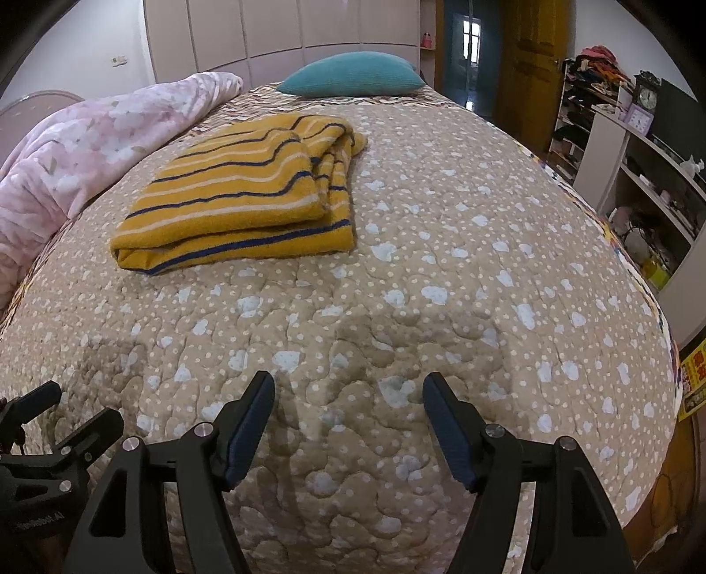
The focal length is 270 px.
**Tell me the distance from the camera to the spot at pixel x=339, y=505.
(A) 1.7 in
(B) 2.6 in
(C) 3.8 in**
(C) 3.8 in

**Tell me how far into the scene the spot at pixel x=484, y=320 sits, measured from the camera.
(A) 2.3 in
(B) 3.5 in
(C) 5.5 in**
(C) 5.5 in

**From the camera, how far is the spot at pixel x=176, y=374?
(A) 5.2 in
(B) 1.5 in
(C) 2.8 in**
(A) 5.2 in

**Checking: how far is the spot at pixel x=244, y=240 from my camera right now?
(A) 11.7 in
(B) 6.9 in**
(B) 6.9 in

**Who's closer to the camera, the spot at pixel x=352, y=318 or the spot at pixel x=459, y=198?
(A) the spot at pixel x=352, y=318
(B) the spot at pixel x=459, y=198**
(A) the spot at pixel x=352, y=318

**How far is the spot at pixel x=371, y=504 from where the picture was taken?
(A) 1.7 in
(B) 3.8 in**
(B) 3.8 in

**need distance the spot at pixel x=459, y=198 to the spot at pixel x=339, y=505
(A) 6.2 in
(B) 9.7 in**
(B) 9.7 in

